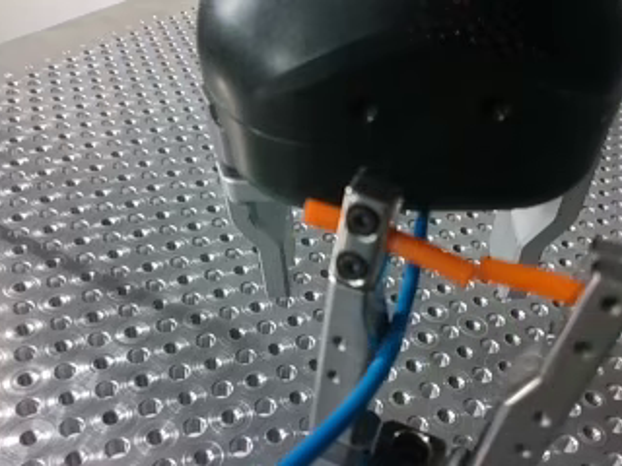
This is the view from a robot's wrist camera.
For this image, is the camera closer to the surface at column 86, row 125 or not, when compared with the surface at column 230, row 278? No.
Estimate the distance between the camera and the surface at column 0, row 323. The depth of the surface at column 0, row 323 is 265 millimetres.
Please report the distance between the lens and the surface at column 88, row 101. The distance from the camera to the surface at column 88, row 101 comes out to 437 millimetres.
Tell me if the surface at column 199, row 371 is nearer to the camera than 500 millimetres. Yes.
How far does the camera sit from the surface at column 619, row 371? The surface at column 619, row 371 sits 275 millimetres from the camera.
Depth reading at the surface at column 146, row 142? The scene depth at the surface at column 146, row 142 is 400 millimetres.
